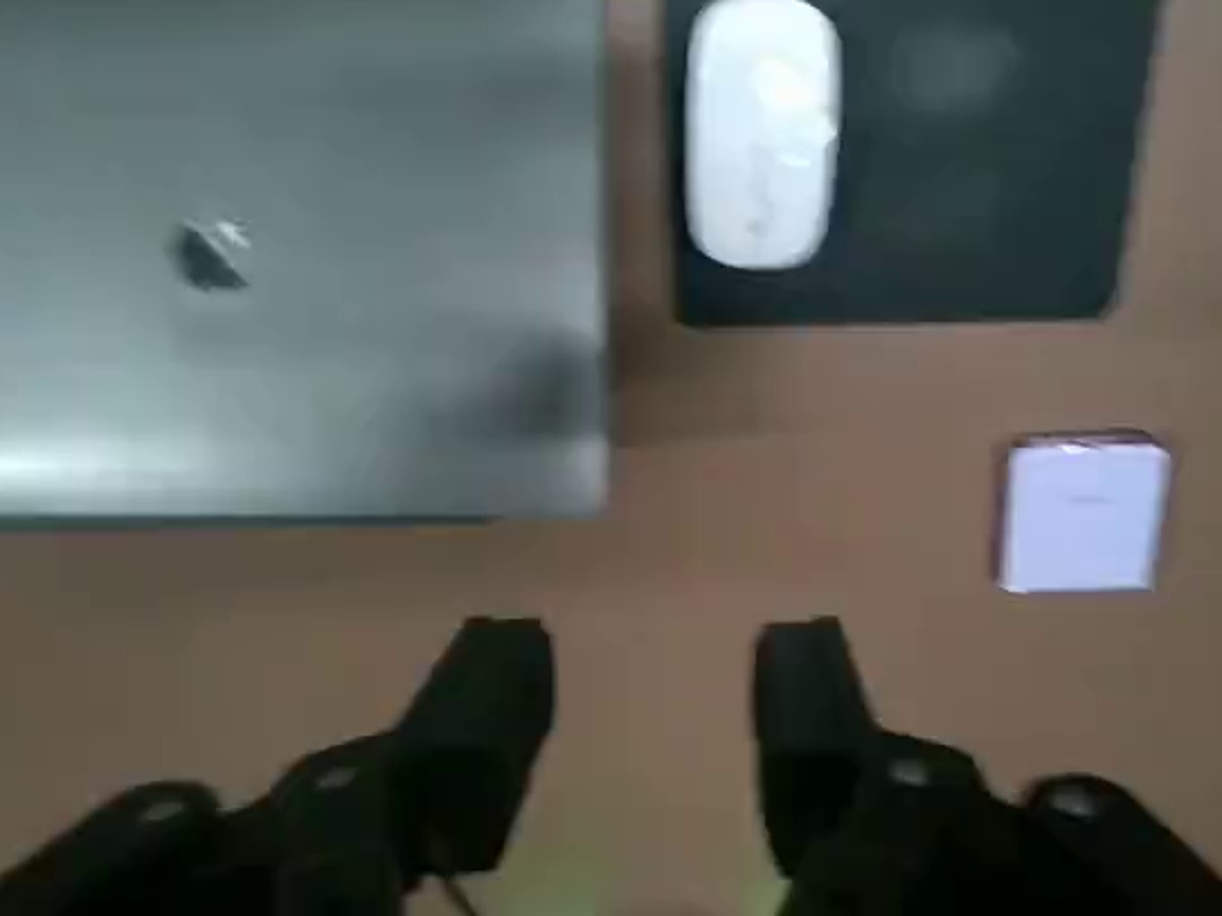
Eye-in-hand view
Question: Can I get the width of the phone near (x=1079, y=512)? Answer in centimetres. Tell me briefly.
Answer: The phone near (x=1079, y=512) is roughly 8.2 cm across.

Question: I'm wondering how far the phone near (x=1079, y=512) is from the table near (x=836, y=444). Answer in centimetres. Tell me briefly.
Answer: The straight-line distance between the table near (x=836, y=444) and the phone near (x=1079, y=512) is 12.6 cm.

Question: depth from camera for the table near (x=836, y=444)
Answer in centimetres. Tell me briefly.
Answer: The table near (x=836, y=444) lies at roughly 43.8 cm from the camera.

